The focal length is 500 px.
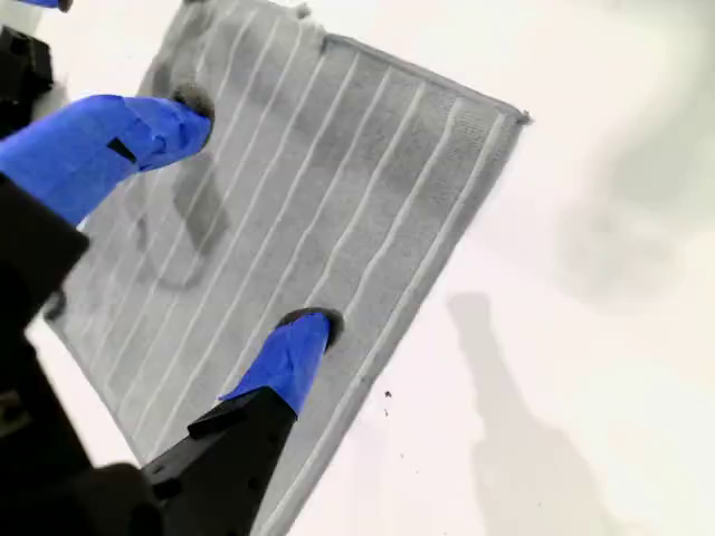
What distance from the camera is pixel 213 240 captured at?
315 mm

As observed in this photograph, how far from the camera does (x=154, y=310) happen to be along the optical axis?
1.106ft

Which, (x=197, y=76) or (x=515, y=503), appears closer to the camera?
(x=515, y=503)

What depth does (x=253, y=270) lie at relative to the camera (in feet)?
0.958

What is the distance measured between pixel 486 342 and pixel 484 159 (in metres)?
0.081

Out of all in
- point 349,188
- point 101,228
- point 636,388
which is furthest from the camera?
point 101,228

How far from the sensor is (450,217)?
22.9 centimetres

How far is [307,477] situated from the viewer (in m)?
0.250

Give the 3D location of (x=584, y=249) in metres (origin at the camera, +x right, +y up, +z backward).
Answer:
(0.087, 0.007, -0.197)

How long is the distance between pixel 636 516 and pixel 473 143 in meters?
0.160

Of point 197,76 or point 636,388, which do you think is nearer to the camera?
point 636,388

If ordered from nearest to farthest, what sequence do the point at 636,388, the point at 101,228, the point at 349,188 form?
the point at 636,388
the point at 349,188
the point at 101,228

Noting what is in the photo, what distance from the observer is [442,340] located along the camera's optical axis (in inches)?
8.80

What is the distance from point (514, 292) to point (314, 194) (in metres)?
0.122

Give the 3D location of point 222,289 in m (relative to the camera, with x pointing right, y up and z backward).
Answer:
(-0.084, -0.013, -0.304)

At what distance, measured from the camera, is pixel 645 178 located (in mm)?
189

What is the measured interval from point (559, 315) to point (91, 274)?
342 mm

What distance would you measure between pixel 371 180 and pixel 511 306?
95 mm

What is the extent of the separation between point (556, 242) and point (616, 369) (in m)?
0.052

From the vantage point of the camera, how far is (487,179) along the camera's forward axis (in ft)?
0.731

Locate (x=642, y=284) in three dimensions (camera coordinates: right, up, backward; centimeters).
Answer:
(10.2, -0.6, -18.5)

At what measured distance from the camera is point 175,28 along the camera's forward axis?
1.193ft

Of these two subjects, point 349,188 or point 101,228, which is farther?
point 101,228
